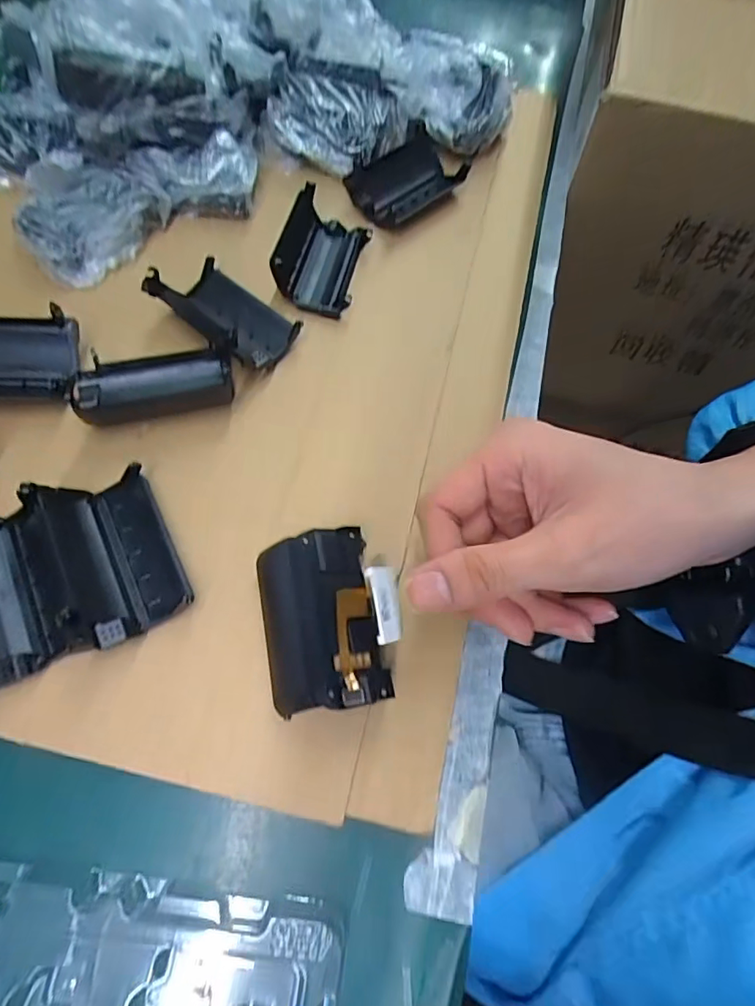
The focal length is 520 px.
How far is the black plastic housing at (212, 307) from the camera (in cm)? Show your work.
Endpoints: (150, 268), (279, 362)
Physical size ≈ 8.4 cm
Size in pixels = √((279 - 150)² + (362 - 268)²) = 160 px
Distance from the camera = focal length × physical size / size in pixels = 520 × 8.4 / 160 = 27.3 cm
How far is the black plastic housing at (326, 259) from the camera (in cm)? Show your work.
Endpoints: (307, 182), (338, 319)
Physical size ≈ 8.1 cm
Size in pixels = √((338 - 307)² + (319 - 182)²) = 140 px
Distance from the camera = focal length × physical size / size in pixels = 520 × 8.1 / 140 = 30.1 cm
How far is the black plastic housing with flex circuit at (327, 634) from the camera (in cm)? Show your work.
Endpoints: (327, 528), (327, 709)
Physical size ≈ 7.5 cm
Size in pixels = 709 - 528 = 181 px
Distance from the camera = focal length × physical size / size in pixels = 520 × 7.5 / 181 = 21.5 cm
